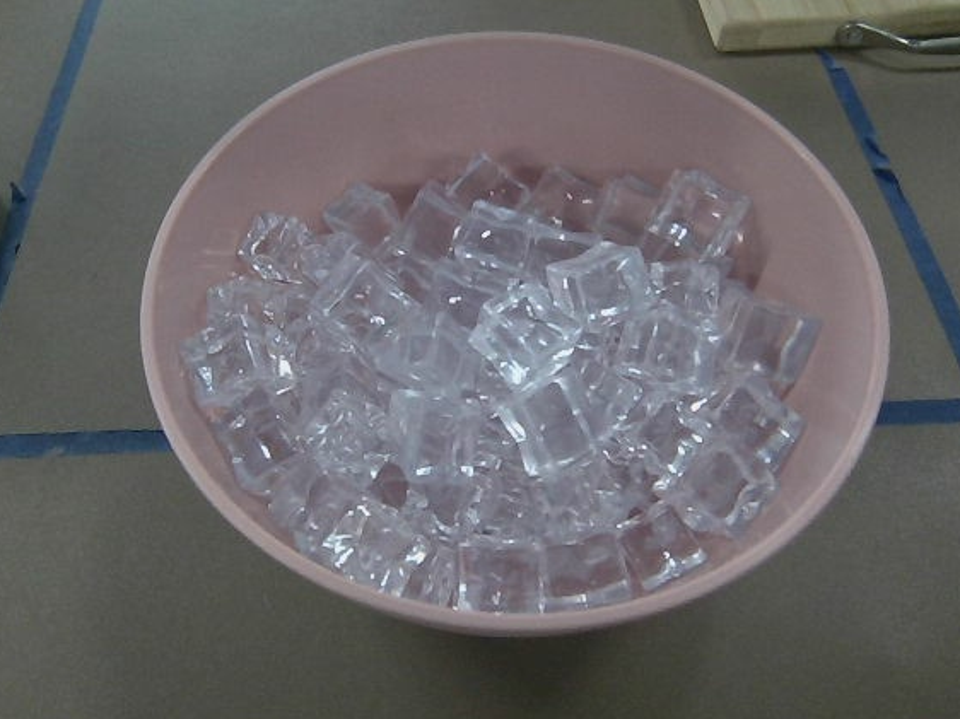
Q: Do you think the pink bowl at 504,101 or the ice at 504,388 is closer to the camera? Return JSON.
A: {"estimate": "ice"}
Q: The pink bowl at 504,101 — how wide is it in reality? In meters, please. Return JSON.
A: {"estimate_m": 0.197}
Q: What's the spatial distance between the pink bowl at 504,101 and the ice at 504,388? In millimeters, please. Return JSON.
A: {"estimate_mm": 113}
